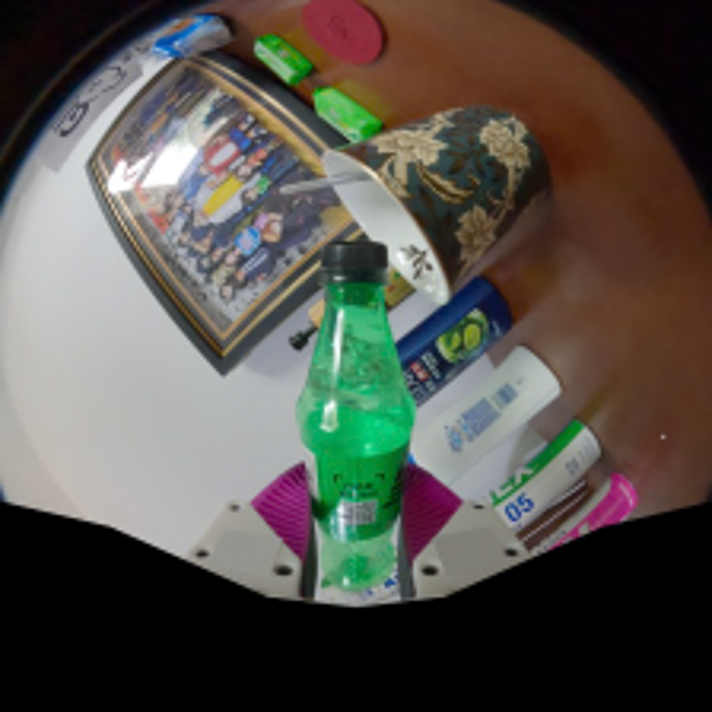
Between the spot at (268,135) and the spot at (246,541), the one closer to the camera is the spot at (246,541).
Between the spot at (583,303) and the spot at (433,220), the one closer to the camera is the spot at (433,220).
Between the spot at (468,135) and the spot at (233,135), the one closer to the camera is the spot at (468,135).
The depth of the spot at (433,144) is 8.0 centimeters.
